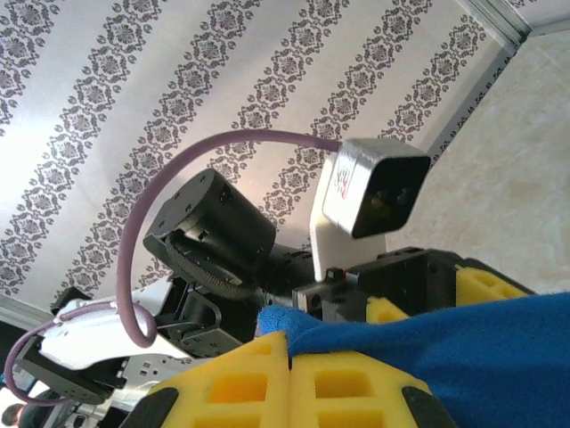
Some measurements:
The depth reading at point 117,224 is 72 centimeters.
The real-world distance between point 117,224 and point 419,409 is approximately 75 centimeters.
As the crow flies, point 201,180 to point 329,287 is 11 centimeters.
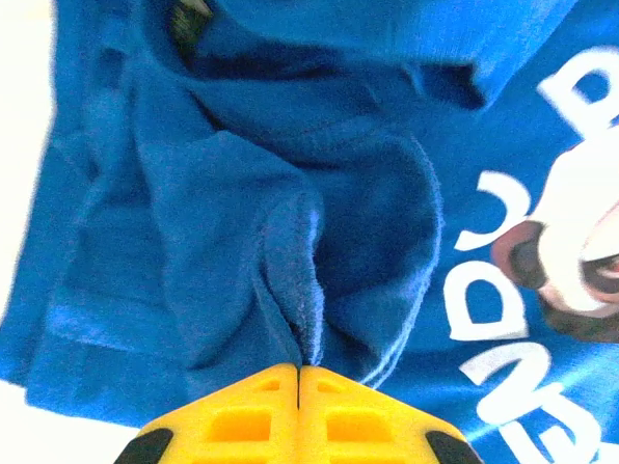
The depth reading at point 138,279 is 15 centimeters.
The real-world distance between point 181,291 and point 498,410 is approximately 11 centimeters.
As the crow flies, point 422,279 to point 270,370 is 6 centimeters.
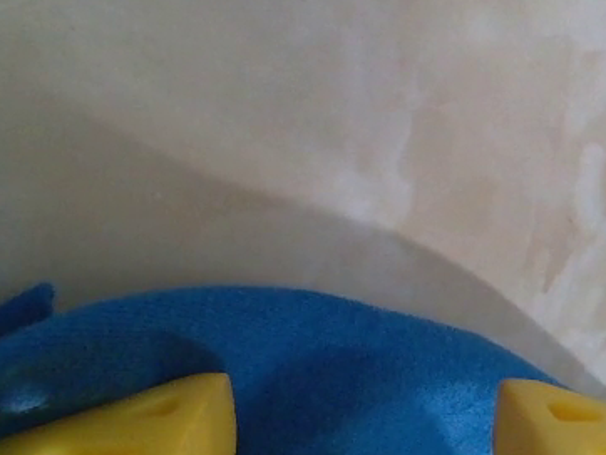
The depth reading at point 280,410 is 11 centimeters.
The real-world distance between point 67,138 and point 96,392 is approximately 3 centimeters.
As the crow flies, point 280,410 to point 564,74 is 10 centimeters.
